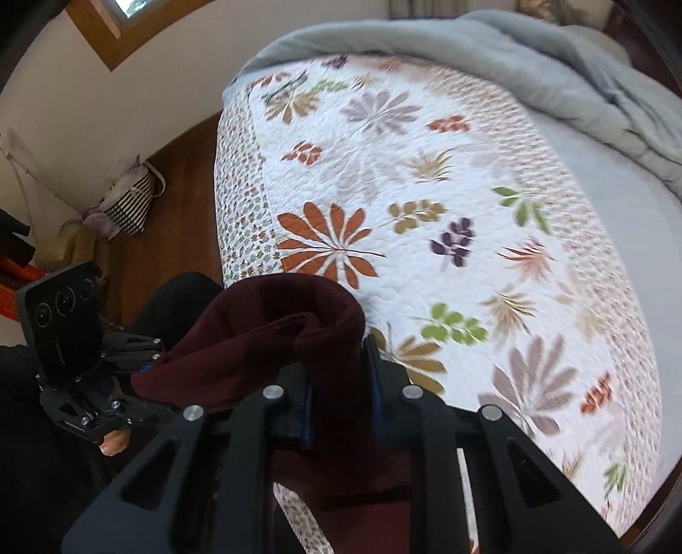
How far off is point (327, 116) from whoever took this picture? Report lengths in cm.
By my estimate, point (327, 116) is 49.4 cm from the camera.
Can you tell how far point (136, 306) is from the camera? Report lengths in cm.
The estimated depth of point (136, 306) from the camera is 104.2 cm.
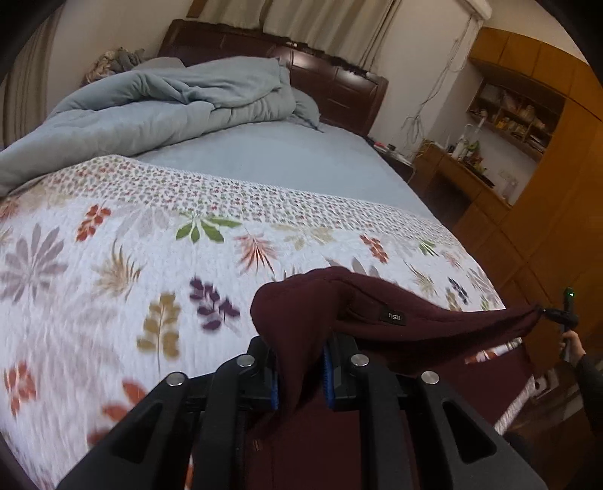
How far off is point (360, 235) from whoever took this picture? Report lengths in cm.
By my estimate, point (360, 235) is 55.0 cm from the camera.
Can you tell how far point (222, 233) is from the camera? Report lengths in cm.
The estimated depth of point (222, 233) from the camera is 40.6 cm.
